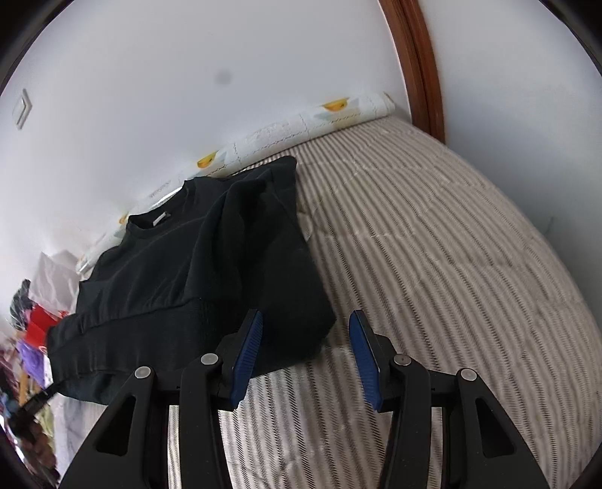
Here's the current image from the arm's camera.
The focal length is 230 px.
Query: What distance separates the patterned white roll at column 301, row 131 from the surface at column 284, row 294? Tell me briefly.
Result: 29.6 cm
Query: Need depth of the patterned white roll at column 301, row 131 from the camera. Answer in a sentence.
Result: The depth is 34.3 cm.
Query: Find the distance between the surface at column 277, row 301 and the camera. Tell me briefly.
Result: Roughly 15.8 cm.
